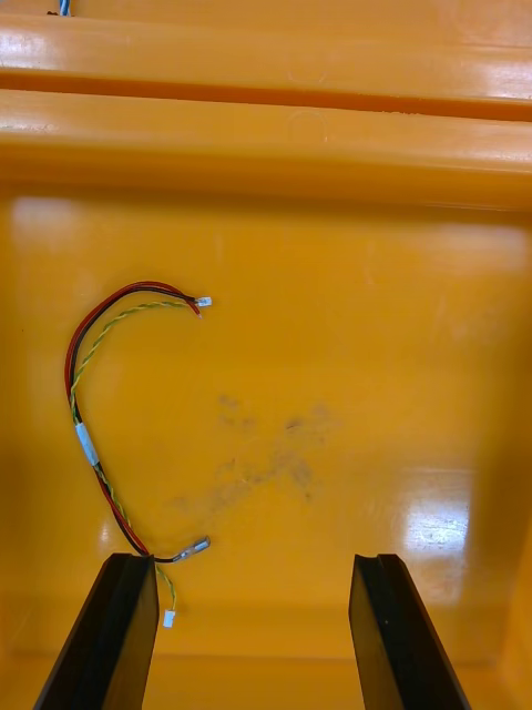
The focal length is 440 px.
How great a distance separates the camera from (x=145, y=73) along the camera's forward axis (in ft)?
0.41

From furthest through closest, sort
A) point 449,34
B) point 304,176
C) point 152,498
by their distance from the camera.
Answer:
point 152,498, point 449,34, point 304,176

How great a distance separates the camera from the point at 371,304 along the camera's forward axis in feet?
0.69

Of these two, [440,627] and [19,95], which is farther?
[440,627]

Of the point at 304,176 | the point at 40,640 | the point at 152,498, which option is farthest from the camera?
the point at 40,640

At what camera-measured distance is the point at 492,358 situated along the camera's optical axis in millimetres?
218

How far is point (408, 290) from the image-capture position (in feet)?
0.68

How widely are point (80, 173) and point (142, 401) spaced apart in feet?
0.35

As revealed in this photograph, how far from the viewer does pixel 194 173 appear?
15.6 centimetres

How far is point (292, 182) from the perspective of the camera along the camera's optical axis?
0.16 metres

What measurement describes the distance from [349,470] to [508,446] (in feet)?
0.28

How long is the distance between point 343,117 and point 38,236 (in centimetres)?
14.4

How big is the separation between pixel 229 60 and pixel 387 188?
0.233 feet

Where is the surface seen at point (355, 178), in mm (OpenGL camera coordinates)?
(33, 59, -147)

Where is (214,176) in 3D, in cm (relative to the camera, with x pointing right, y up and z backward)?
(-1.6, 6.6, -16.1)

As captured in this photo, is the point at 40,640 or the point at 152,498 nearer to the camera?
the point at 152,498

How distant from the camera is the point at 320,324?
21.1 centimetres

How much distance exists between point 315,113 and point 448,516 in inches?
8.49

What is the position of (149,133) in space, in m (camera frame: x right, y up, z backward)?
(-0.032, 0.065, -0.129)

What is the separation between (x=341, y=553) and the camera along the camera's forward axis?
0.803 ft

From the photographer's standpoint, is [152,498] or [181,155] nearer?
[181,155]

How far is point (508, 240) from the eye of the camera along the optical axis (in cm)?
20.3

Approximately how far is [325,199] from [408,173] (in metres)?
0.06
